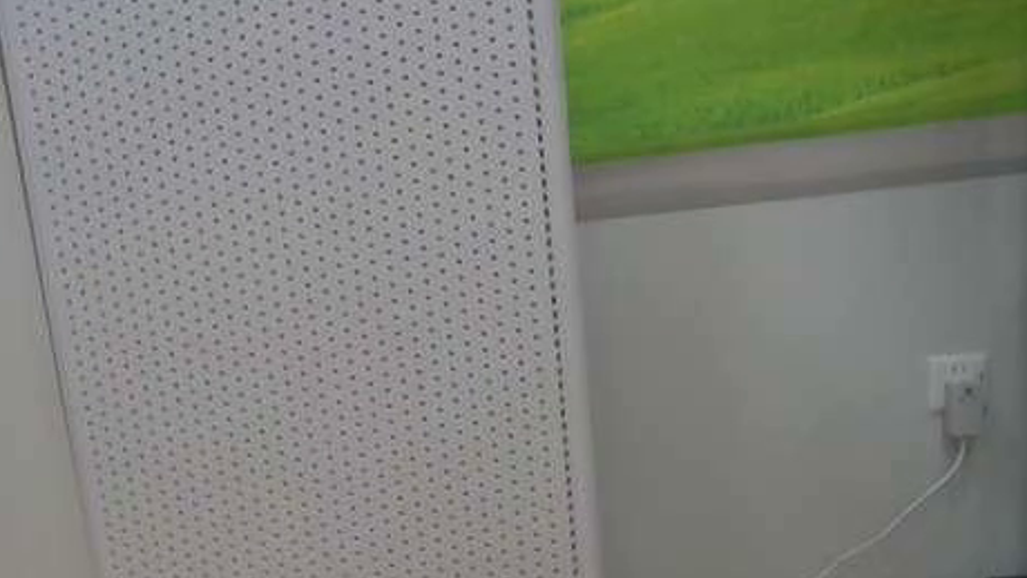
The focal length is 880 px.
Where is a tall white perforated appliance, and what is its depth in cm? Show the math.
Position in the image: (286, 81)
Opposite edges: (47, 300), (572, 261)
Span in pixels = sqrt((572 - 47)^2 + (300 - 261)^2) = 526 px
True span: about 52.8 cm
Distance from the camera = focal length * true span / span in pixels = 880 * 52.8 / 526 = 88.3 cm
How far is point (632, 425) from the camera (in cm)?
137.8
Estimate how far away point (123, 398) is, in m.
0.893
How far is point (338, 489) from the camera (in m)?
0.886
